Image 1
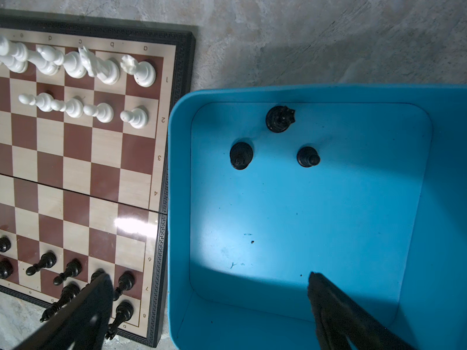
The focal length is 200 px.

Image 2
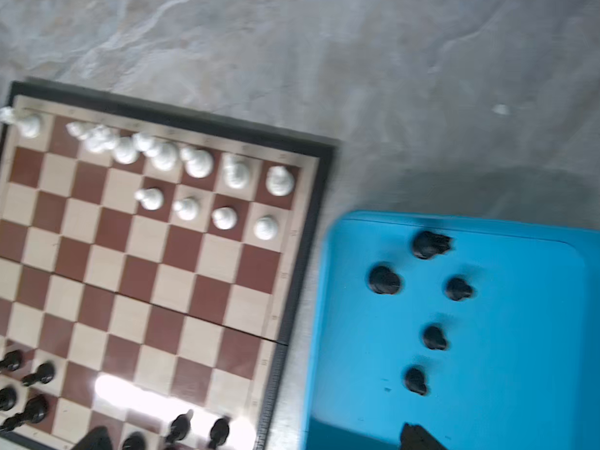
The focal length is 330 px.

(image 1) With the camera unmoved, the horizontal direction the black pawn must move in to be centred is right.
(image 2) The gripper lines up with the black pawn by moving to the right.
